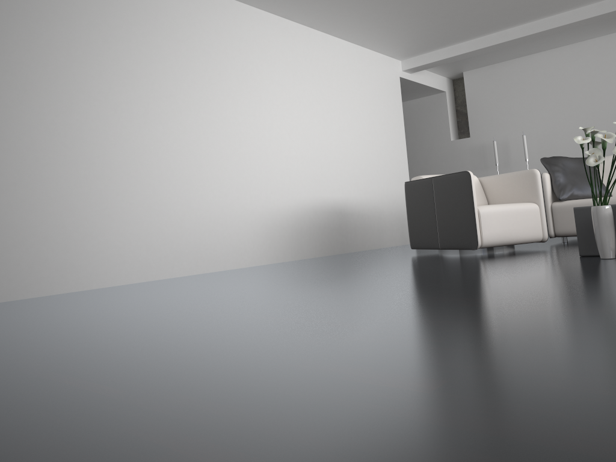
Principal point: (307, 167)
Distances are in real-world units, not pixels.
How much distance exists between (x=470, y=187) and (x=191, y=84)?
2.43m

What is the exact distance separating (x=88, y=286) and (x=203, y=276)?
83cm

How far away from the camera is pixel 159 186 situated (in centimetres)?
413

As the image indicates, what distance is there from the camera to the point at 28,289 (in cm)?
331

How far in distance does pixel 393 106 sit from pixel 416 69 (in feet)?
2.36

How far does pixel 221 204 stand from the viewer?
4.57m

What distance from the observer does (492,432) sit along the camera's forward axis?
0.76 meters

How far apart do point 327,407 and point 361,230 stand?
5.22 metres

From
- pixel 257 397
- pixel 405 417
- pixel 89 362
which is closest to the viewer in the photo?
pixel 405 417

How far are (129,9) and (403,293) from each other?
124 inches

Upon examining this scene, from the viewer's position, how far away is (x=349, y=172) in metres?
6.07

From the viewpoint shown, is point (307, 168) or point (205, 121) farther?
point (307, 168)

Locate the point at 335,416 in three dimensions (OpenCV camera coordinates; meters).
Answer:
(0.04, 0.41, 0.87)

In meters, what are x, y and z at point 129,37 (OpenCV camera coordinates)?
(-1.38, -1.00, 4.10)

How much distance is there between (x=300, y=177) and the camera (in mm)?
5408

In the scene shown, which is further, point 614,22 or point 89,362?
point 614,22

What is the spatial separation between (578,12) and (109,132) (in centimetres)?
509

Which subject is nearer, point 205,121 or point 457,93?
point 205,121

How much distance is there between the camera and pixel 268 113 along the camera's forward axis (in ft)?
17.0

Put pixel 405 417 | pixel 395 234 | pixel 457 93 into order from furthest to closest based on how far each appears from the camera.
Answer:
pixel 457 93, pixel 395 234, pixel 405 417

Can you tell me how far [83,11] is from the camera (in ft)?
12.6

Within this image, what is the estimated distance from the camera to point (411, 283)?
2.61 metres

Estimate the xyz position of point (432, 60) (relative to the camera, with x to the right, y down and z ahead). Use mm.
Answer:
(1652, -1416, 7010)
